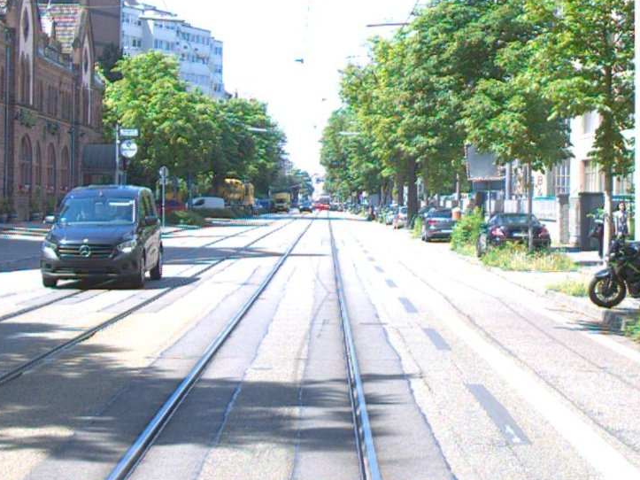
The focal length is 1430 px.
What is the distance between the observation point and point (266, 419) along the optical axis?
1035 centimetres

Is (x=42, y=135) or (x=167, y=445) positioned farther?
(x=42, y=135)

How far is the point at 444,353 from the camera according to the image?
15.2 metres

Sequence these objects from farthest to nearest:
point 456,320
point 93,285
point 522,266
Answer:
point 522,266, point 93,285, point 456,320

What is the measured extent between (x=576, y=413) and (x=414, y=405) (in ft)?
4.09

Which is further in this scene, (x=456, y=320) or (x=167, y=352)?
(x=456, y=320)

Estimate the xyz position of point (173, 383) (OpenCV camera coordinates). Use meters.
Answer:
(-1.28, 1.19, 12.58)

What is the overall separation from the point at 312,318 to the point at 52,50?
2402 inches

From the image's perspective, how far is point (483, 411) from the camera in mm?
10793

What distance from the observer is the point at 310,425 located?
399 inches

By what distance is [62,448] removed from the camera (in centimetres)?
904

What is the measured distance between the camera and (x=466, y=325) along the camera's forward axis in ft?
63.5

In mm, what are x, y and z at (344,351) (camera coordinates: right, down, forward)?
(267, 1142, 15497)

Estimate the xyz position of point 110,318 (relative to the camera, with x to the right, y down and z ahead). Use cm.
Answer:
(-284, 101, 1953)

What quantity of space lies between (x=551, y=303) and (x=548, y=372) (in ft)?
37.9

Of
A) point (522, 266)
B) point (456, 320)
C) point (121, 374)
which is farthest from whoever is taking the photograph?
point (522, 266)

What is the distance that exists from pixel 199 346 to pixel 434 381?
3.75 meters

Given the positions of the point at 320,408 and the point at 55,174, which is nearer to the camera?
the point at 320,408

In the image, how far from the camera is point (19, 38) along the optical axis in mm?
66230

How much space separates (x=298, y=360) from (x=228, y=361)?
27.9 inches

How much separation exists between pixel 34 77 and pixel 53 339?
5553 cm

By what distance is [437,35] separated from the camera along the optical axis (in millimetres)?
47467

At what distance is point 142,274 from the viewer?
26397 millimetres
